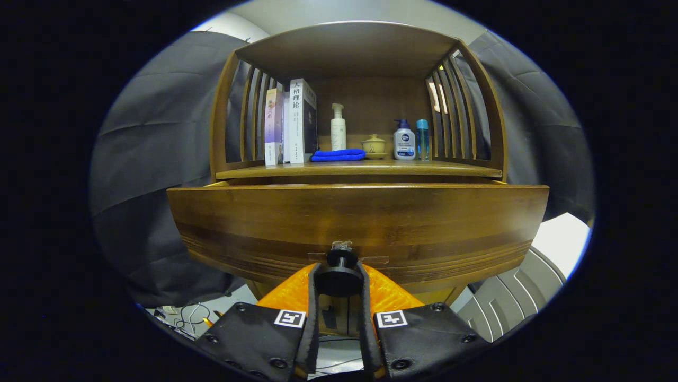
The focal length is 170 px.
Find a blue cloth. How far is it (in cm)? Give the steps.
Location: (351, 154)
Endpoints: (312, 156), (365, 154)
Size in the image = √((365 − 312)² + (156 − 154)²) = 53 px
True size ≈ 13.4 cm
Distance = focal length × true size ÷ size in the image = 170 × 13.4 ÷ 53 = 43.0 cm
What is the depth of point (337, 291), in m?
0.11
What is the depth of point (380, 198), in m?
0.13
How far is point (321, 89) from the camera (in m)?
0.51
